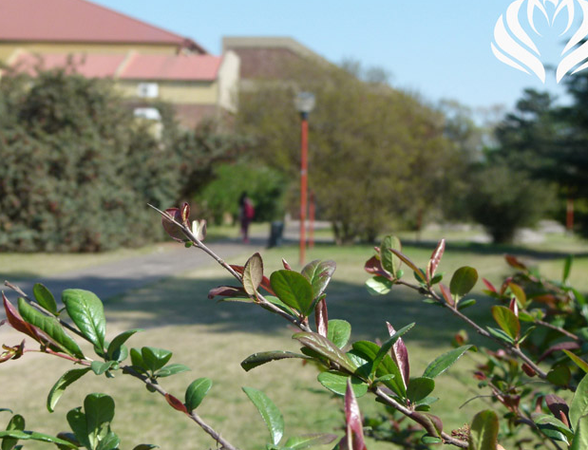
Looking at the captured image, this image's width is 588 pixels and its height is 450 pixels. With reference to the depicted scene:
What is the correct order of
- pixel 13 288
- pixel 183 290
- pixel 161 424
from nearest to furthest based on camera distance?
pixel 13 288
pixel 161 424
pixel 183 290

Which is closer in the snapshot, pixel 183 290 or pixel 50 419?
pixel 50 419

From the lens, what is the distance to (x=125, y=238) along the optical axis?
18764 mm

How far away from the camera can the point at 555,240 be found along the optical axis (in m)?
28.7

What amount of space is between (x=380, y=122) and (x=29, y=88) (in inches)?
345

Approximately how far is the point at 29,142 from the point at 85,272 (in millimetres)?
4946

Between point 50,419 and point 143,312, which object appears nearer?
point 50,419

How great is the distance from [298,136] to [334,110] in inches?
45.4

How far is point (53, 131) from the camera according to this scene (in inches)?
727

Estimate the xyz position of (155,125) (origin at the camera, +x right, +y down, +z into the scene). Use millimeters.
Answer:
(-4141, -2963, 24368)

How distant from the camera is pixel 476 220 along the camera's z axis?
24765 mm

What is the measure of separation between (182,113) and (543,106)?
18.1 metres

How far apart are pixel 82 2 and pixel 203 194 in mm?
24153

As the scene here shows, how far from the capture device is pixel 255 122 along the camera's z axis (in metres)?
29.6

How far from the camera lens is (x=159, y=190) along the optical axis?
20.8 metres

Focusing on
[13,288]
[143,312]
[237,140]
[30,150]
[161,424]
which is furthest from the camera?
[237,140]

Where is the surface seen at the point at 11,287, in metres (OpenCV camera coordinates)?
(-0.34, 0.07, 0.97)

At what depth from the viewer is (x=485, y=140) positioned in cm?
5746

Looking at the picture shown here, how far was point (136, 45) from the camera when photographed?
136 ft

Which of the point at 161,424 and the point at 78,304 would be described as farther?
the point at 161,424

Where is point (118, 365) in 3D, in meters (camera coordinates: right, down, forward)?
(-0.22, 0.18, 1.03)

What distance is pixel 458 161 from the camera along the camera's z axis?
24364 mm

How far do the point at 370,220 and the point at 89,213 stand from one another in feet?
24.4
